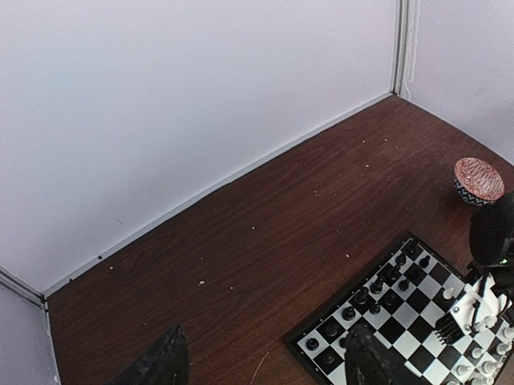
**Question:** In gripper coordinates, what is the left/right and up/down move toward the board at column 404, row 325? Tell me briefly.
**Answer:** Shift 199 mm right and 211 mm down.

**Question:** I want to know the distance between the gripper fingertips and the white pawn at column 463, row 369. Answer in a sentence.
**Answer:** Right now, the white pawn at column 463, row 369 is 373 mm from the gripper tips.

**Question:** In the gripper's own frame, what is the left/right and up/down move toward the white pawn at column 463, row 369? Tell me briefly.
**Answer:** Move 278 mm right and 237 mm down.

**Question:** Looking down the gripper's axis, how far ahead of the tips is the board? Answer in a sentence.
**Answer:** Only counting the approach direction, the board is forward of the fingertip plane by 162 mm.

